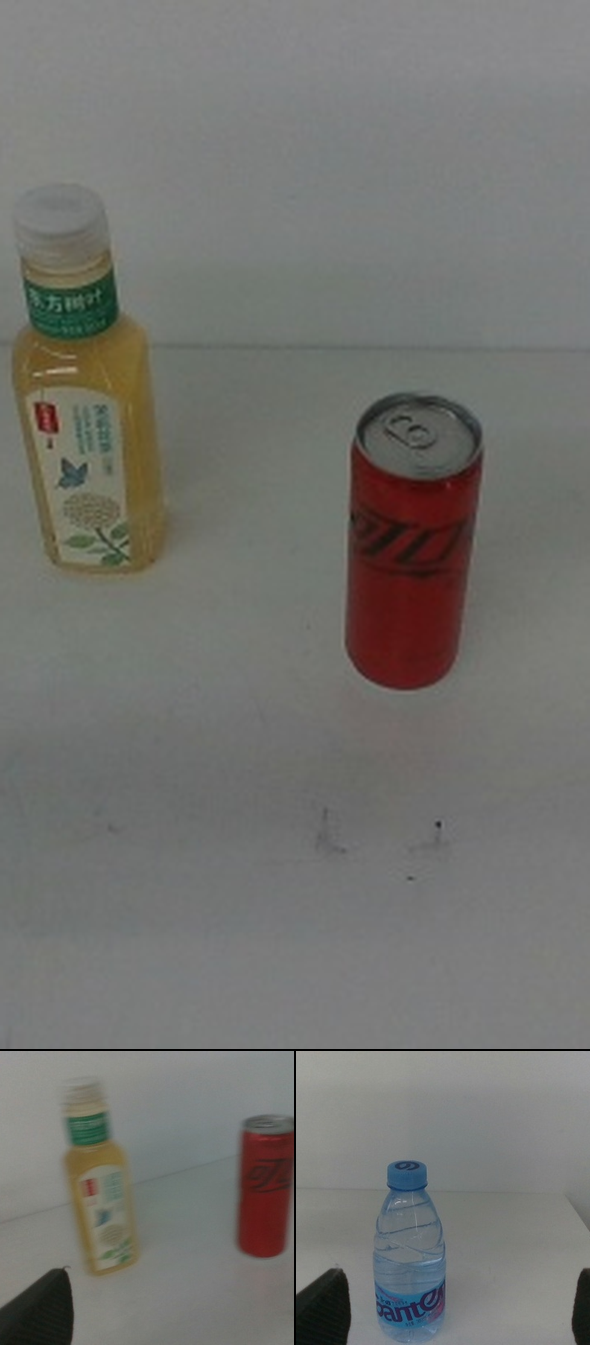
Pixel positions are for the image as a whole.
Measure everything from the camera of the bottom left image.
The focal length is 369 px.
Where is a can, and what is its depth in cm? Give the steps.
Position in the image: (266, 1185)
Edge pixels: (257, 1256), (272, 1115)
Apparent size = √((272 - 257)² + (1256 - 1115)²) = 142 px
True size ≈ 15.4 cm
Depth = focal length · true size / apparent size = 369 · 15.4 / 142 = 40.0 cm
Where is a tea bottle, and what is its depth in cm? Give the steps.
Position in the image: (100, 1190)
Edge pixels: (70, 1183), (127, 1171)
Apparent size = √((127 - 70)² + (1183 - 1171)²) = 58 px
True size ≈ 5.8 cm
Depth = focal length · true size / apparent size = 369 · 5.8 / 58 = 36.9 cm
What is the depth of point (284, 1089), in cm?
67.7
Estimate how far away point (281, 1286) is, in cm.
37.4
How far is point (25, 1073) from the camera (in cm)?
48.0
